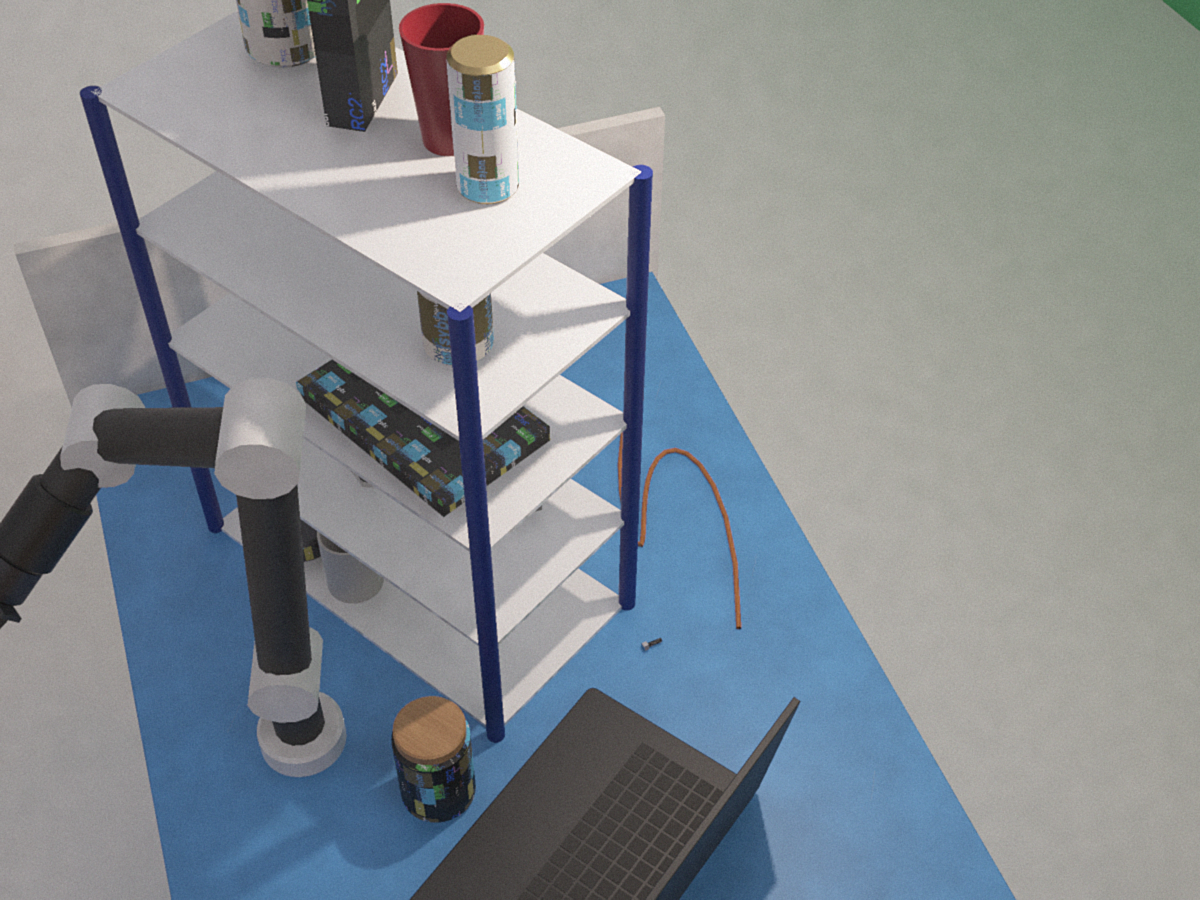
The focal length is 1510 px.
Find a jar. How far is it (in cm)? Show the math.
Location: (433, 759)
Endpoints: (395, 764), (472, 754)
Size in pixels = sqrt((472 - 395)^2 + (764 - 754)^2) = 78 px
Real size: about 7.7 cm
Depth = focal length * real size / size in pixels = 1510 * 7.7 / 78 = 149.1 cm
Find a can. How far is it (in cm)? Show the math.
Location: (484, 118)
Endpoints: (478, 35), (491, 203)
Size in pixels = sqrt((491 - 478)^2 + (203 - 35)^2) = 169 px
Real size: about 13.9 cm
Depth = focal length * real size / size in pixels = 1510 * 13.9 / 169 = 124.2 cm
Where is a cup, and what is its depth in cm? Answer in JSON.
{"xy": [433, 65], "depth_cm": 123.2}
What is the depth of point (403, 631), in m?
1.730
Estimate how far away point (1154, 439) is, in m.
2.999
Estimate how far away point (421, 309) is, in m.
1.323
